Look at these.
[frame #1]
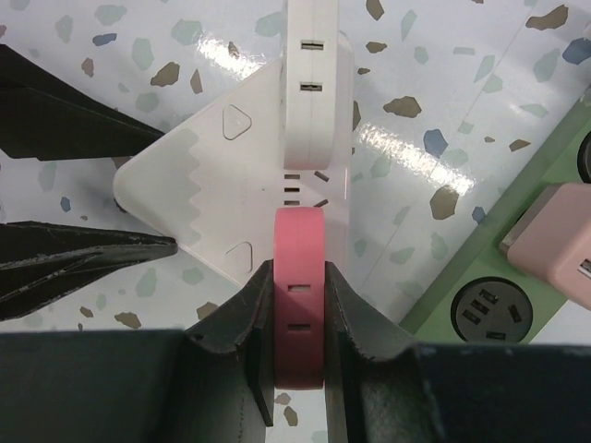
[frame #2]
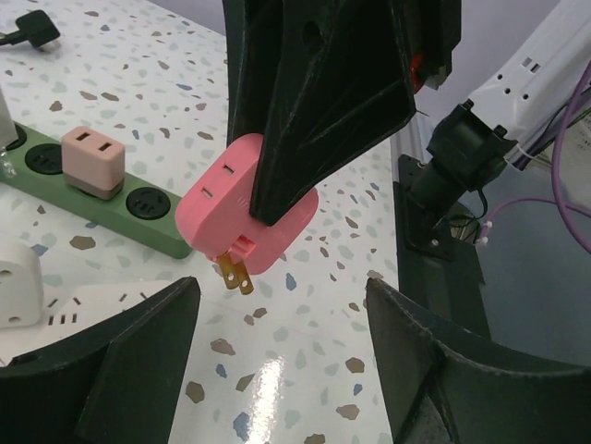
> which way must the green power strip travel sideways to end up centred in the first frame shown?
Left.
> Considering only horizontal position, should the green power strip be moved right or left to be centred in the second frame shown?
Right.
